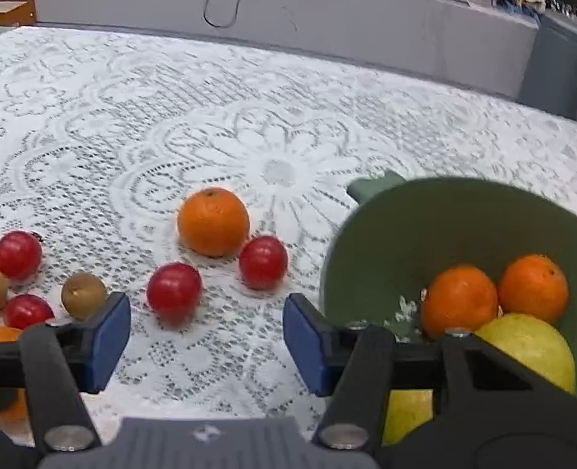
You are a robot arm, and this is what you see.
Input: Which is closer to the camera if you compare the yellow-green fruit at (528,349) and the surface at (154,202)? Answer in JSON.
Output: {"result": "yellow-green fruit at (528,349)"}
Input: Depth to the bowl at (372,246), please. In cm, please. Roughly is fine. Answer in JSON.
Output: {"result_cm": 24}
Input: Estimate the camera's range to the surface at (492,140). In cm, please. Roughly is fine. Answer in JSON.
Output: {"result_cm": 48}
